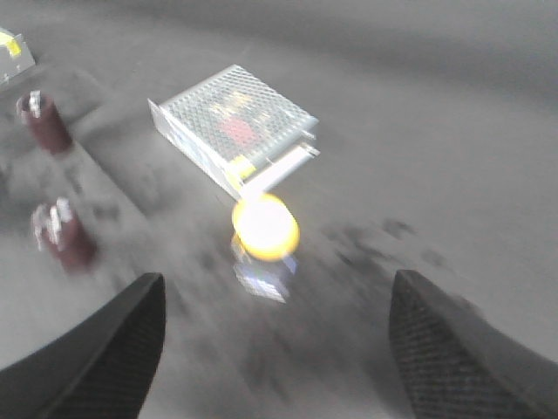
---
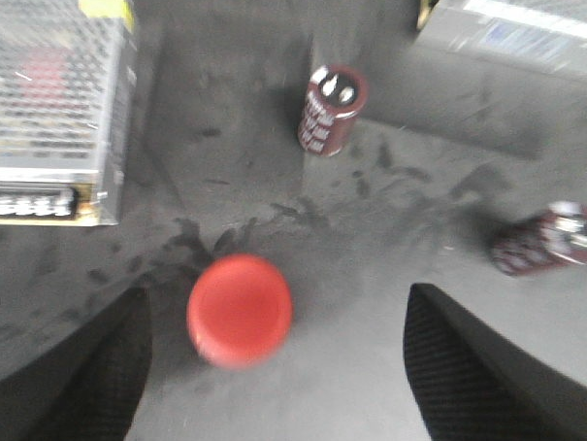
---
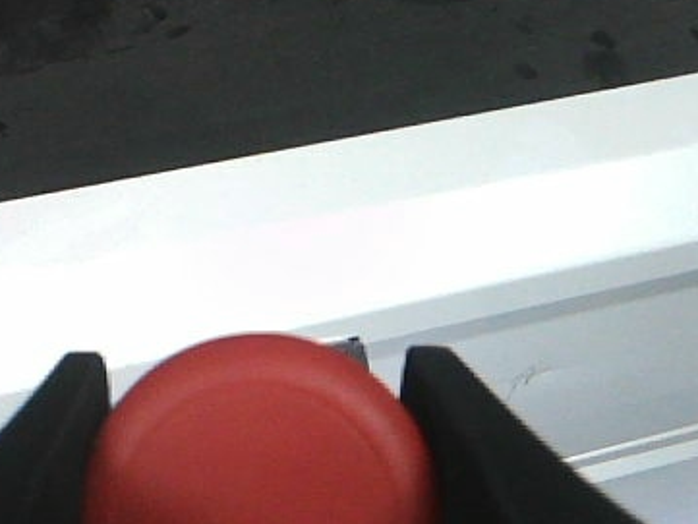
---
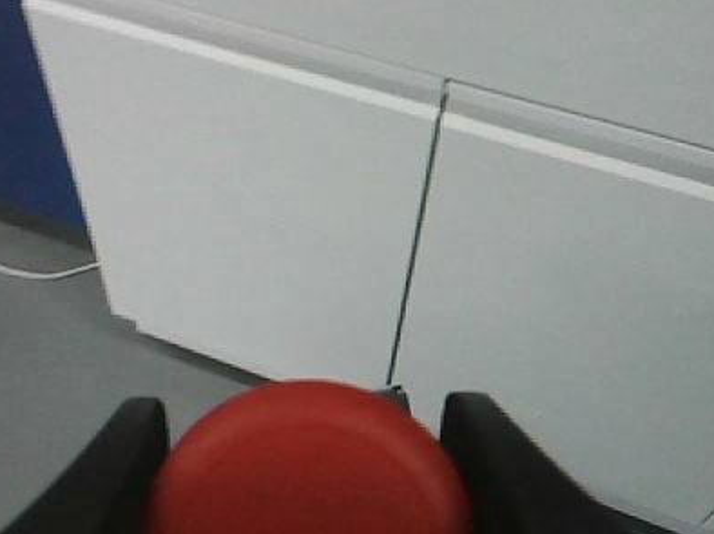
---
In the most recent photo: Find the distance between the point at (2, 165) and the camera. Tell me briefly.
It's roughly 111.6 centimetres from the lens.

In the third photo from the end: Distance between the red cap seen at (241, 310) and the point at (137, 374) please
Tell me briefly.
Roughly 7.5 centimetres in a straight line.

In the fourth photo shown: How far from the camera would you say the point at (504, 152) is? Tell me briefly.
65.8 centimetres.

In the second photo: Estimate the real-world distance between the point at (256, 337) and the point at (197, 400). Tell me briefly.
About 8.4 centimetres, straight-line.

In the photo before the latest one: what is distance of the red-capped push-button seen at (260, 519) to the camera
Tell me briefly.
I'd say 9.6 centimetres.

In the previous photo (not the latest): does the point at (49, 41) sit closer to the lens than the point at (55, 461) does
Nope

